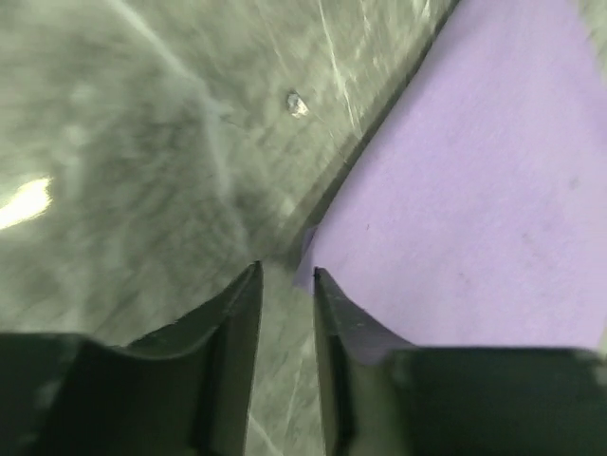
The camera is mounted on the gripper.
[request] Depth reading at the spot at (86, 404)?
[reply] 3.7 centimeters.
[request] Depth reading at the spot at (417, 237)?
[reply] 20.3 centimeters.
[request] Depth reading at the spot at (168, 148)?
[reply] 14.7 centimeters.
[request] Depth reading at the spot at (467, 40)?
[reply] 19.9 centimeters.
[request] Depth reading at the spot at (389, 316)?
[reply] 19.9 centimeters.
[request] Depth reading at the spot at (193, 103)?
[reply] 14.9 centimeters.
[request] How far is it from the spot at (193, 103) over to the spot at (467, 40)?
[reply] 15.1 centimeters.
